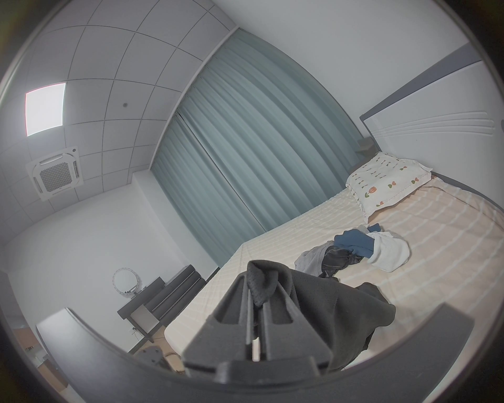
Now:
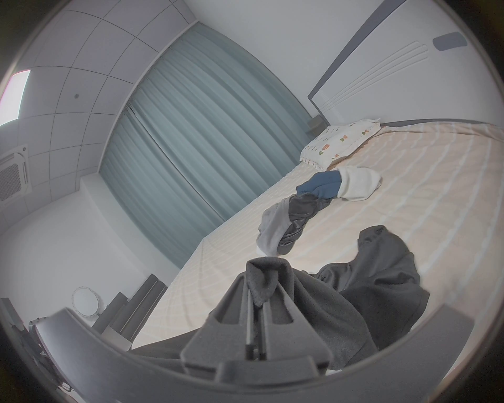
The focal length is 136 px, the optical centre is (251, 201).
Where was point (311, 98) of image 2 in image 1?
[363, 120]
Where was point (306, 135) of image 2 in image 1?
[355, 154]
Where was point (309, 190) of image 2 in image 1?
[345, 245]
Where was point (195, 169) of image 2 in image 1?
[242, 179]
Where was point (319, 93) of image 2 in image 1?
[372, 118]
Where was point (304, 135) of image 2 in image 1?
[354, 154]
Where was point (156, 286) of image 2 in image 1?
[193, 276]
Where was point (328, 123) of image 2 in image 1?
[379, 149]
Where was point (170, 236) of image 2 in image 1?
[212, 234]
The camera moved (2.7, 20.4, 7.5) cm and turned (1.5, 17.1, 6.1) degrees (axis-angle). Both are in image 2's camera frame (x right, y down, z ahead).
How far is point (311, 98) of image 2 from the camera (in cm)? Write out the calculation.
In image 1: (363, 120)
Lens distortion: too large to triangulate
Estimated depth ≈ 98.5 cm
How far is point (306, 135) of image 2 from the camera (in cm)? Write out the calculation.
In image 1: (355, 154)
Lens distortion: too large to triangulate
Estimated depth ≈ 142.9 cm
